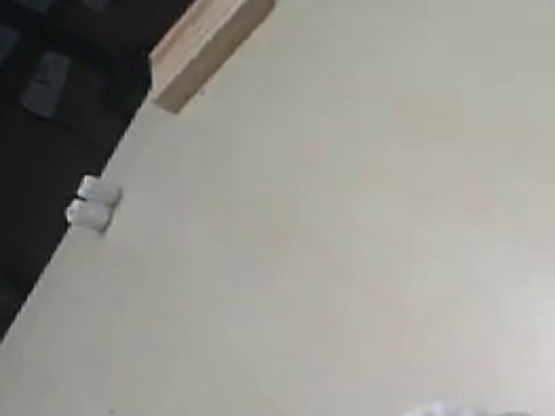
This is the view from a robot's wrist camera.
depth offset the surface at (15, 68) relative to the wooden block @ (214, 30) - 1.074 metres
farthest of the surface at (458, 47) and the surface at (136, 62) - the surface at (136, 62)
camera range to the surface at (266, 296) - 0.557 metres
